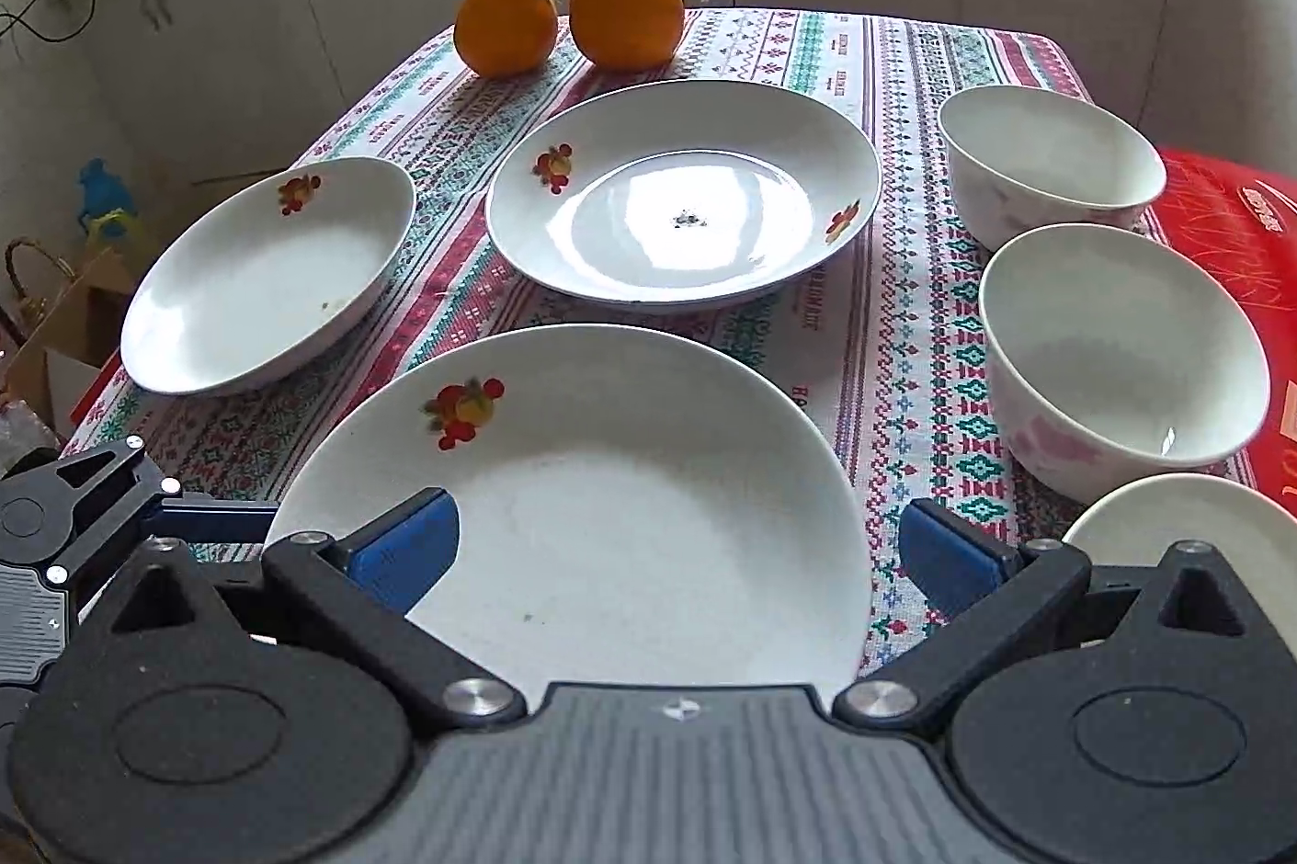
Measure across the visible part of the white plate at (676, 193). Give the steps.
True size ≈ 18.0 cm
Opposite edges: (487, 213), (879, 175)
Size in the image = √((879 − 487)² + (213 − 175)²) = 394 px
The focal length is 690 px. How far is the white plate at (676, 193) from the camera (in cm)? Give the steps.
Distance = focal length × true size ÷ size in the image = 690 × 18.0 ÷ 394 = 31.5 cm
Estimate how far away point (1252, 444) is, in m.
0.209
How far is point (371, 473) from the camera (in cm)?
21.8
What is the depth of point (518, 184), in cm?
32.8
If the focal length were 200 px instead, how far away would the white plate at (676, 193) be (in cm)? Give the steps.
Distance = focal length × true size ÷ size in the image = 200 × 18.0 ÷ 394 = 9.1 cm
